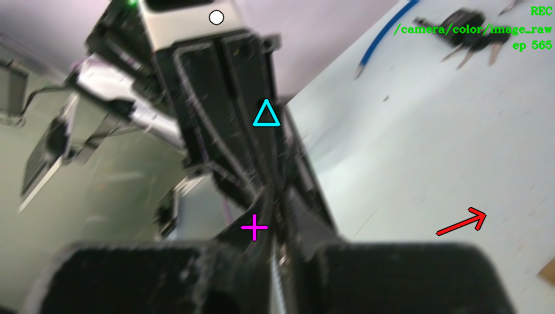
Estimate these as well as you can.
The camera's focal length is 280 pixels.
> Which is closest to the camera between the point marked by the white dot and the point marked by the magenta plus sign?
It looks like the point marked by the magenta plus sign is nearer.
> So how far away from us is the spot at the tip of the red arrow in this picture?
It's roughly 331 millimeters from the lens.
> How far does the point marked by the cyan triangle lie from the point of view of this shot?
The camera is 166 millimeters from the point marked by the cyan triangle.
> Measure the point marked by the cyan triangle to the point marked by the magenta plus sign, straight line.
About 91 millimeters, straight-line.
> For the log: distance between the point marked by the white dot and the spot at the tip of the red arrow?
That's roughly 359 millimeters.
